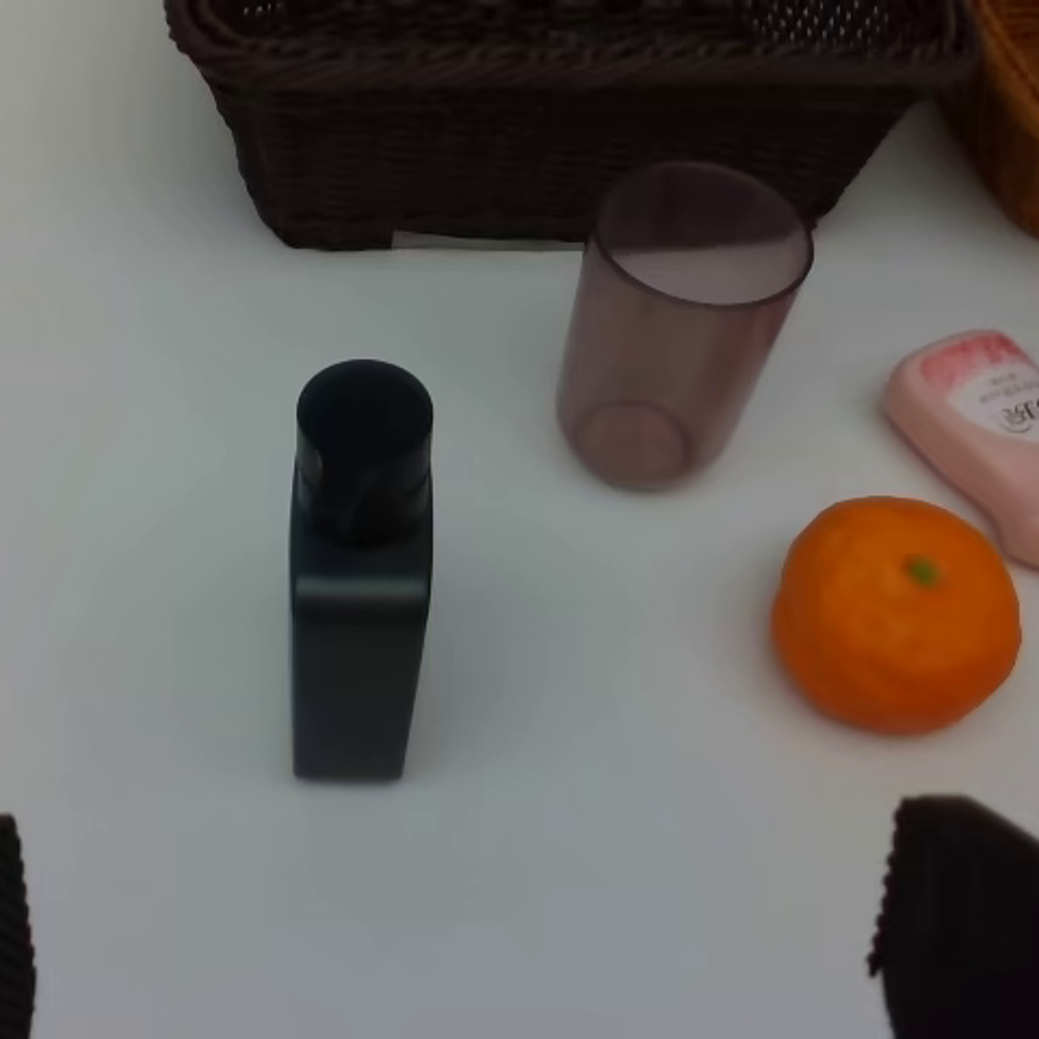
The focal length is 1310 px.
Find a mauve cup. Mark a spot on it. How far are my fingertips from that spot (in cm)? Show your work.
Where the fingertips would meet: at (452, 846), depth: about 12.4 cm
Mauve cup: at (676, 325), depth: about 38.8 cm
Forward = object depth - fingertip depth = 38.8 - 12.4 = 26.4 cm
Right of the fingertips: about 7.3 cm
Down from the fingertips: about -8.9 cm
Straight-line distance = sqrt(forward^2 + right^2 + down^2) = sqrt(26.4^2 + 7.3^2 + (-8.9)^2) = 28.8 cm
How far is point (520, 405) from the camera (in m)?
0.494
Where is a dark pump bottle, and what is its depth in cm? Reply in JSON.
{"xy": [362, 585], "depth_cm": 29.6}
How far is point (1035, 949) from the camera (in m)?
0.097
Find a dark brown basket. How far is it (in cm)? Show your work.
Location: (559, 109)
Opposite edges: (228, 125), (892, 125)
Size in pixels = 892 - 228 = 664 px
Physical size: about 24.2 cm
Depth = focal length * physical size / size in pixels = 1310 * 24.2 / 664 = 47.7 cm
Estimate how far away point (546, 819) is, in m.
0.395
